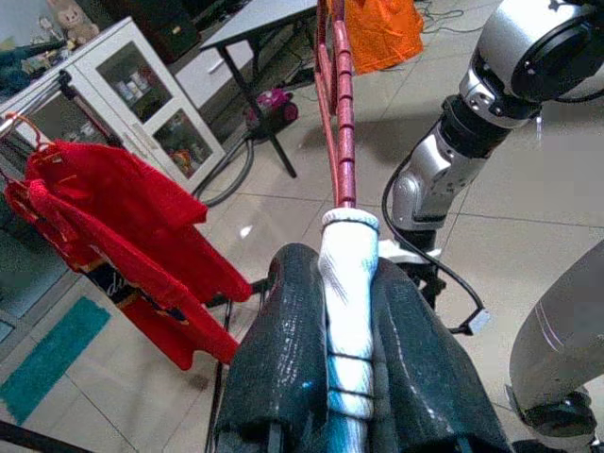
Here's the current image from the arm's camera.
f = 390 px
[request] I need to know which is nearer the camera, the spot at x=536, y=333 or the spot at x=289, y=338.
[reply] the spot at x=289, y=338
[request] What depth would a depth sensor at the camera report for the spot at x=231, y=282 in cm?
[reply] 99.5 cm
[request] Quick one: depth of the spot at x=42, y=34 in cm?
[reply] 155.4 cm
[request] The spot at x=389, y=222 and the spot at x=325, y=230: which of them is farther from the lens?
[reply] the spot at x=389, y=222
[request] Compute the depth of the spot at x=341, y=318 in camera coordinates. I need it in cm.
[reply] 7.7 cm
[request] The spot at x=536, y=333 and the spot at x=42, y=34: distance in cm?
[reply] 195.7 cm
